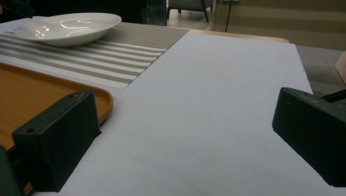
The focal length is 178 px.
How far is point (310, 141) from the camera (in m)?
0.075
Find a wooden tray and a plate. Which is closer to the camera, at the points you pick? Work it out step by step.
Wooden tray: pixel (25, 94), depth ≈ 23.0 cm
Plate: pixel (67, 27), depth ≈ 44.3 cm
Comparison: 23.0 < 44.3
Closer: wooden tray
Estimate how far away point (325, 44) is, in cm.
126.3
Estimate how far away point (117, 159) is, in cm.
15.5
